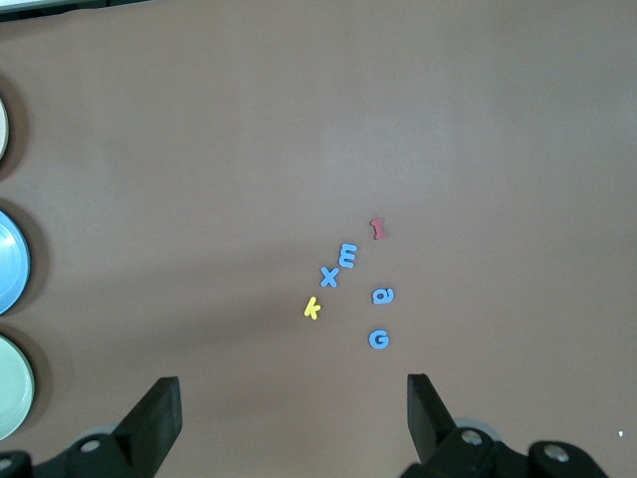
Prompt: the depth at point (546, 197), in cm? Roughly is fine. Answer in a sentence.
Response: Measured from the camera, point (546, 197) is 61 centimeters away.

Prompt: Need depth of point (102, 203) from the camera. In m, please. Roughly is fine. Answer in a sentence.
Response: From the viewpoint of this photo, point (102, 203) is 0.61 meters away.

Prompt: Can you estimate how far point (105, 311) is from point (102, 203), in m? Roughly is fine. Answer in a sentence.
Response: The distance separating point (102, 203) and point (105, 311) is roughly 0.18 meters.

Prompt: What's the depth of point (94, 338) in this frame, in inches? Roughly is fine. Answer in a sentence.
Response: In camera coordinates, point (94, 338) has a depth of 25 inches.

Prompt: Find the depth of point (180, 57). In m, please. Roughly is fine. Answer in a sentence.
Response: Point (180, 57) is at a depth of 0.59 meters.

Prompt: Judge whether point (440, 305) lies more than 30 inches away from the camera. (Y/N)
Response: N

